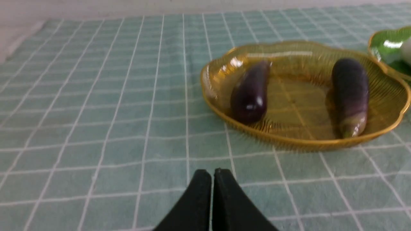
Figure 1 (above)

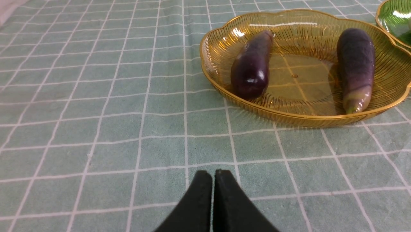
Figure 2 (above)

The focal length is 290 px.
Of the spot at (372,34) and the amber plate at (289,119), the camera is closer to the amber plate at (289,119).
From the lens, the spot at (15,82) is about 393 mm away.
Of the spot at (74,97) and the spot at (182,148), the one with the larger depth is the spot at (74,97).
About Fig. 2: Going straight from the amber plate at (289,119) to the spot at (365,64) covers 122 mm.
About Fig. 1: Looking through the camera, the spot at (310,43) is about 454 mm away.
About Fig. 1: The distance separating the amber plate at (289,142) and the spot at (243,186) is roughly 64 mm.
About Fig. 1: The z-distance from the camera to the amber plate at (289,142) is 290 mm.
